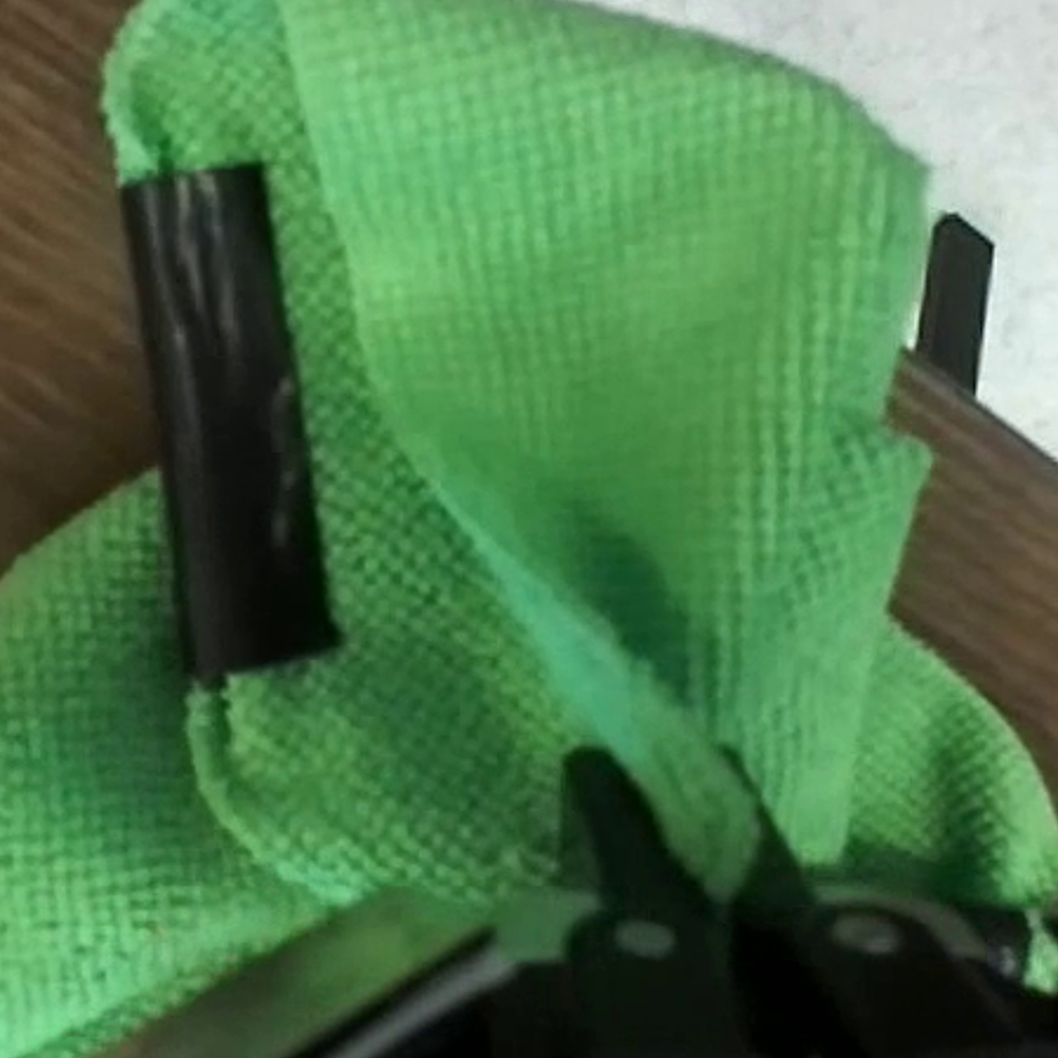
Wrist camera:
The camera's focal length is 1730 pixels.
Please state whether the black strip @ [253, 592] is down or up from the green cloth @ [599, 222] in the image frame.
[1] up
[2] down

2

In the photo, is the black strip @ [253, 592] further right or further left than the green cloth @ [599, 222]?
[1] left
[2] right

1

Is the width of the black strip @ [253, 592] under 1.2 in?
[1] No
[2] Yes

2

